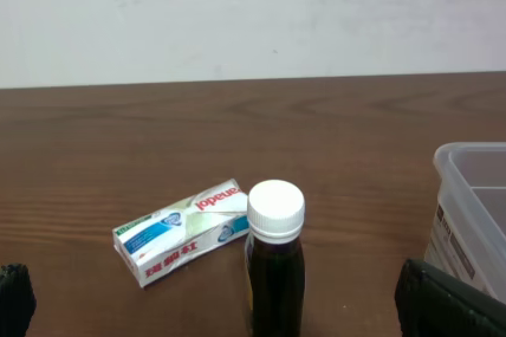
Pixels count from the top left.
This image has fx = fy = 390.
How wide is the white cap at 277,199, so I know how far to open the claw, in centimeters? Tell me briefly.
To grasp the white cap at 277,199, the gripper must open about 2.8 centimeters.
